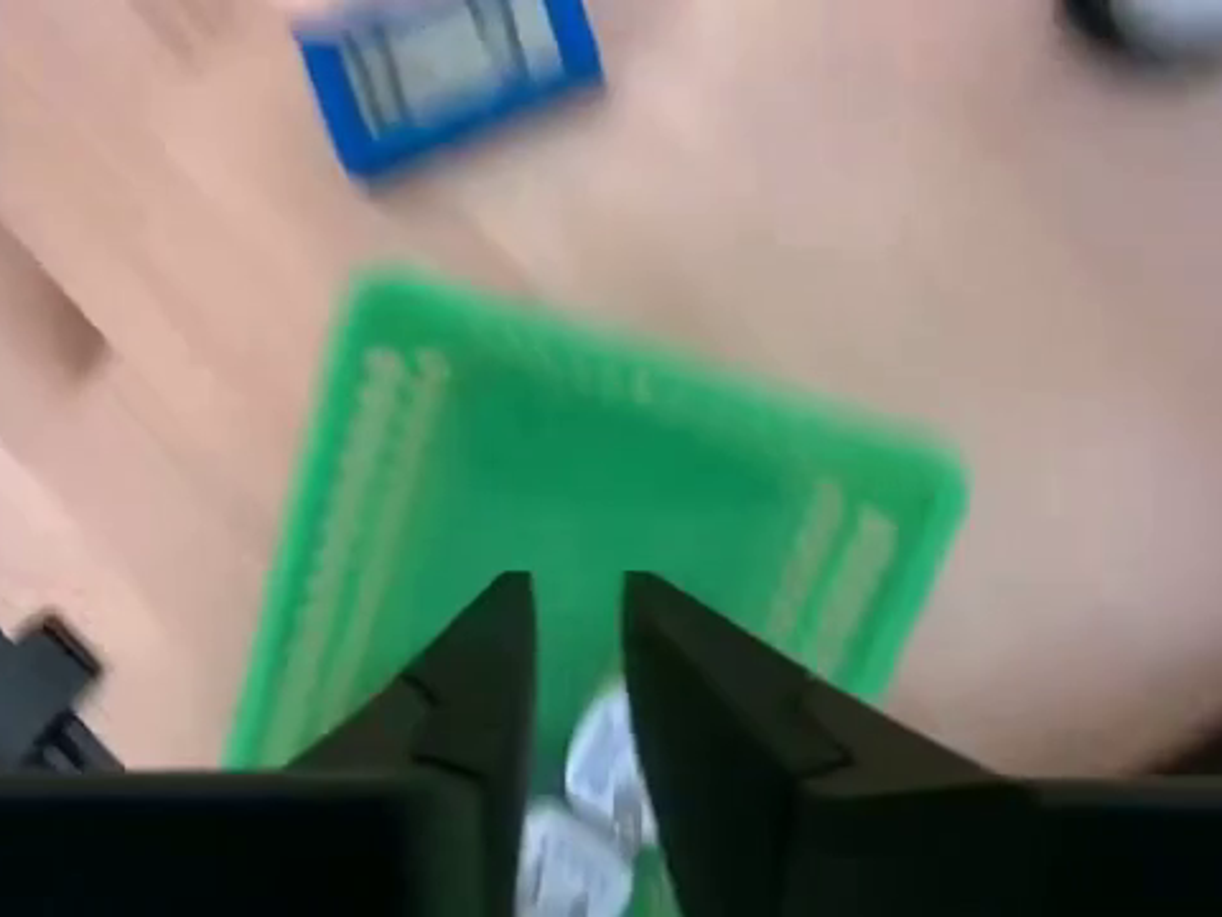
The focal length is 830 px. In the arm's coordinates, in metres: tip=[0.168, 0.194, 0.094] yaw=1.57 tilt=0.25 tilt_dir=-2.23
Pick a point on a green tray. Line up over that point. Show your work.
Green tray: at (533, 447)
Going straight down, the gripper lands at: (619, 457)
Error right in the image: about -0.021 m
Error up in the image: about 0.002 m
Image right, in the arm's axes = (cos(yaw), sin(yaw)) = (cos(1.57), sin(1.57)) = (0.001, 1.000)
Image up, in the arm's axes = (-sin(yaw), cos(yaw)) = (-1.000, 0.001)
Move = error right * image right + error up * image up = -0.021 * (0.001, 1.000) + 0.002 * (-1.000, 0.001) = (-0.002, -0.021) m
Goal = tip + move = (0.168, 0.194) + (-0.002, -0.021) = (0.166, 0.173) m
Distance to move = sqrt((-0.002)^2 + (-0.021)^2) = 0.021 m
Lined up to begin with (within 0.02 m)? 0.021 >= 0.02, so no
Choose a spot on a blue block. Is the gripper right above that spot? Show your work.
Blue block: at (431, 67)
Going straight down, the gripper lands at: (619, 457)
Error right in the image: about -0.043 m
Error up in the image: about 0.089 m
Image right, in the arm's axes = (cos(yaw), sin(yaw)) = (cos(1.57), sin(1.57)) = (0.001, 1.000)
Image up, in the arm's axes = (-sin(yaw), cos(yaw)) = (-1.000, 0.001)
Move = error right * image right + error up * image up = -0.043 * (0.001, 1.000) + 0.089 * (-1.000, 0.001) = (-0.089, -0.043) m
Goal = tip + move = (0.168, 0.194) + (-0.089, -0.043) = (0.079, 0.151) m
Distance to move = sqrt((-0.089)^2 + (-0.043)^2) = 0.099 m
Lined up (within 0.02 m)? 0.099 >= 0.02, so no
